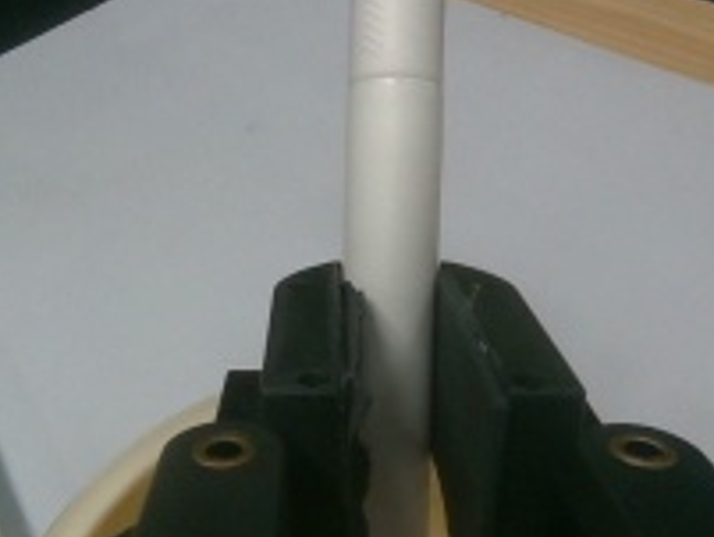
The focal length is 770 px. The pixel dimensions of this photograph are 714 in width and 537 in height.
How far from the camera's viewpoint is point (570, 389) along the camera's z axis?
0.246 feet

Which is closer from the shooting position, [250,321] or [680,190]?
[250,321]

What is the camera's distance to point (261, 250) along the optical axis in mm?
289

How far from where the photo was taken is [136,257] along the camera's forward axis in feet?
0.964

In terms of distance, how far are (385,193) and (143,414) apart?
174 millimetres

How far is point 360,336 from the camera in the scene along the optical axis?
9.3cm

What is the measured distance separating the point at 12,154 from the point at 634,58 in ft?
0.986

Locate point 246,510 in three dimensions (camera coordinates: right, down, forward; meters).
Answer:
(-0.009, 0.020, 0.062)

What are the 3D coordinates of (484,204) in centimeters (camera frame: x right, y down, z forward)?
(4.7, -2.4, 29.3)

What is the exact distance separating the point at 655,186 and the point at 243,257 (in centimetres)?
15.4

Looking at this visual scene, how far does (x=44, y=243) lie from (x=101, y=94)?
10.7 cm

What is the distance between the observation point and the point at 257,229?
0.975 feet

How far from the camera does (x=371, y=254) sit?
0.094m

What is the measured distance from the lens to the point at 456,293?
0.094 m

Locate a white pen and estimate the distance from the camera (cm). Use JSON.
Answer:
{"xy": [396, 133], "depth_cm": 9.2}

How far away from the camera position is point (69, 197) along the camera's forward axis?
32.5 centimetres

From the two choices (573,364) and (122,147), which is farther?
(122,147)

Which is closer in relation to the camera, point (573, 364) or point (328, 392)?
point (328, 392)
